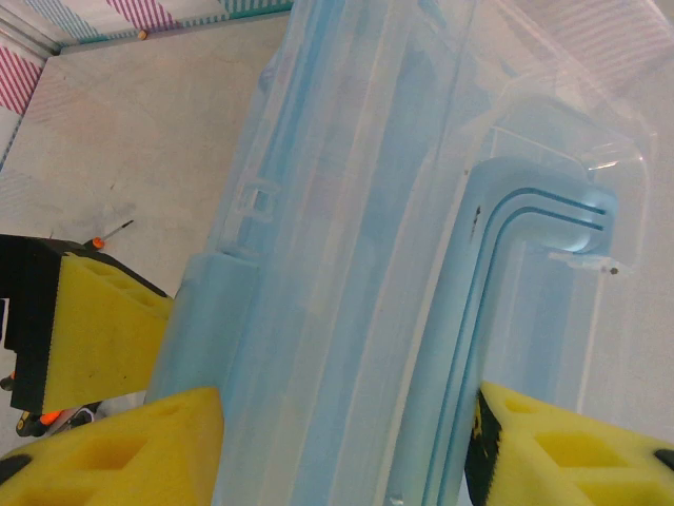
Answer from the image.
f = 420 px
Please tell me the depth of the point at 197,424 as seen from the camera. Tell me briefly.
It's roughly 7.9 cm from the lens.
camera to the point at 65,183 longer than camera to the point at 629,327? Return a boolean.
True
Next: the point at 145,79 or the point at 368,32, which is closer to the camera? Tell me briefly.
It's the point at 368,32.
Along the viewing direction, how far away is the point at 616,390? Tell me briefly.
Roughly 18.7 cm.
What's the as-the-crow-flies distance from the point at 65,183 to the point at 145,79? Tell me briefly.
It's about 16.5 cm.
